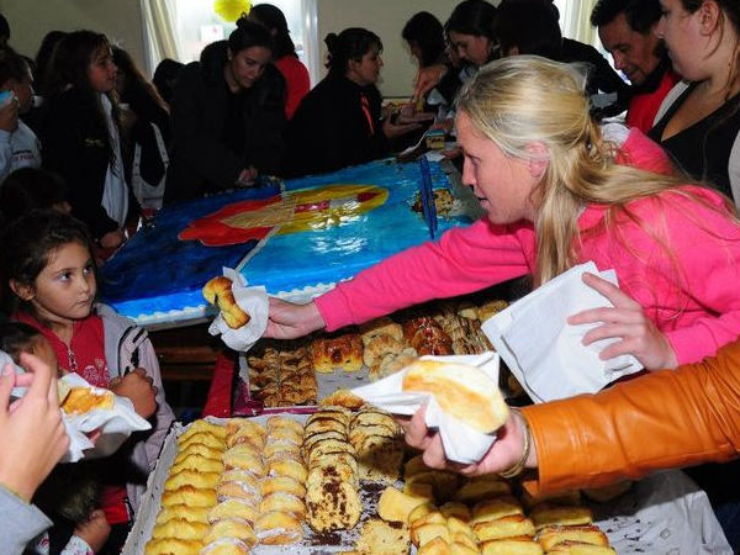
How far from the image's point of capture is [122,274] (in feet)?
11.9

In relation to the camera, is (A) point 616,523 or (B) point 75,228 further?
(B) point 75,228

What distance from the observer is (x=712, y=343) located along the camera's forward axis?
5.73 feet

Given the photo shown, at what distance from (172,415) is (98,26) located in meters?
9.87

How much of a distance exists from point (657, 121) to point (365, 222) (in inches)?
68.2

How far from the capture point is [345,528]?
6.76 feet

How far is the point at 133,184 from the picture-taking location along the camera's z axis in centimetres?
671

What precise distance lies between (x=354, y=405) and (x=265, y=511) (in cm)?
64

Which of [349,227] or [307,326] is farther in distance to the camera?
[349,227]

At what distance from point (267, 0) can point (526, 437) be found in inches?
445

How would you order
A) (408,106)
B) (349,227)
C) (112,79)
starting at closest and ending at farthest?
(349,227)
(112,79)
(408,106)

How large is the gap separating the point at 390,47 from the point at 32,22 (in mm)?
5780

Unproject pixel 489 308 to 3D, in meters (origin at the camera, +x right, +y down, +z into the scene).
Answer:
(0.60, 0.16, 3.41)

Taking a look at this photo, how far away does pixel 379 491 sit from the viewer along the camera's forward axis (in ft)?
7.32

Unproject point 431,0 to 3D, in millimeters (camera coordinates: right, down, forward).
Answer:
(1006, -4570, 11215)

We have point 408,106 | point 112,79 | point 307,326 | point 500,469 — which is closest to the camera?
point 500,469

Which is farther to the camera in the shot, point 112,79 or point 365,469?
point 112,79

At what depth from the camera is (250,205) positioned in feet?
15.8

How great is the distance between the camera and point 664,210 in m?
1.80

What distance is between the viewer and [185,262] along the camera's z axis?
3.67 meters

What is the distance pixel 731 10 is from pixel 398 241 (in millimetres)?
1861

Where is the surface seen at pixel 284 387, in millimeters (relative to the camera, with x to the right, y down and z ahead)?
(-370, 476, 2922)

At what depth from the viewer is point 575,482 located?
1.48 m
